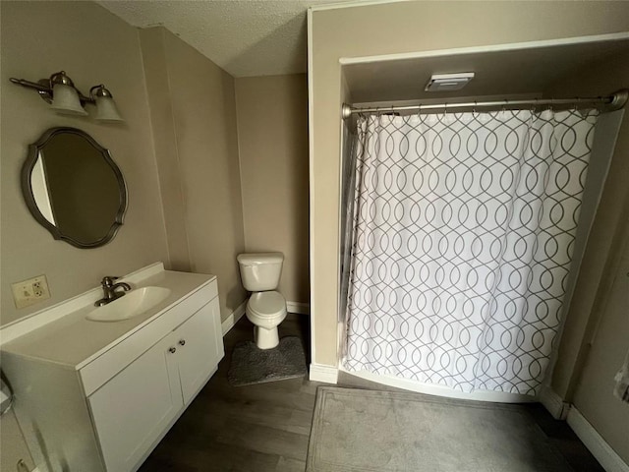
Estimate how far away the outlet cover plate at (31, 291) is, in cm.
112.3
